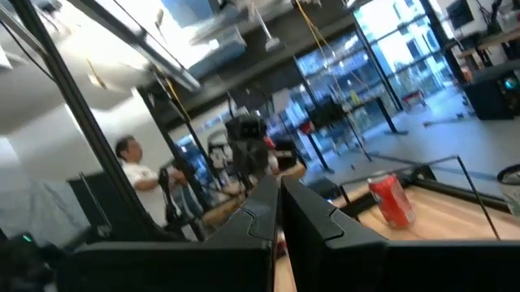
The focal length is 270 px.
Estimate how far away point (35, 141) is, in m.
2.625
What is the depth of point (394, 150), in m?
3.183
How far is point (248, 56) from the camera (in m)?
3.673
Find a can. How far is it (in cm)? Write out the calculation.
Position in the image: (385, 187)
Edge pixels: (379, 177), (405, 226)
Size in the image = sqrt((405 - 379)**2 + (226 - 177)**2) = 55 px
Actual size ~ 10.9 cm
Distance from the camera = focal length * actual size / size in the image = 270 * 10.9 / 55 = 53.5 cm
